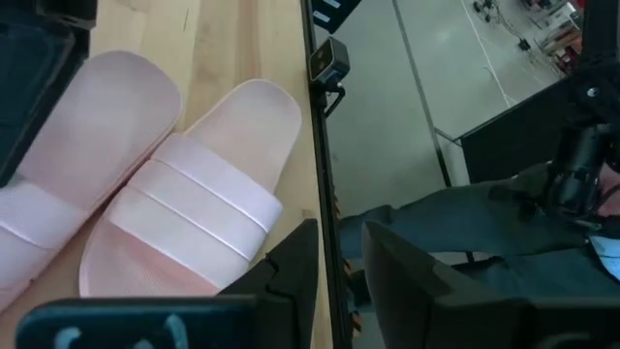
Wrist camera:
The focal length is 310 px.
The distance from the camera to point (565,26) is 3.78 m.
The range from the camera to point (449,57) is 2.78 m.
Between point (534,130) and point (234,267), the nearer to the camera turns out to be point (234,267).
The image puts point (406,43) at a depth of 2.42 m.
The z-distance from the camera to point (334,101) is 0.41 m.
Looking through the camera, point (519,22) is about 4.09 m away.
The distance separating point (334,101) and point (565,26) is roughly 4.87 m.
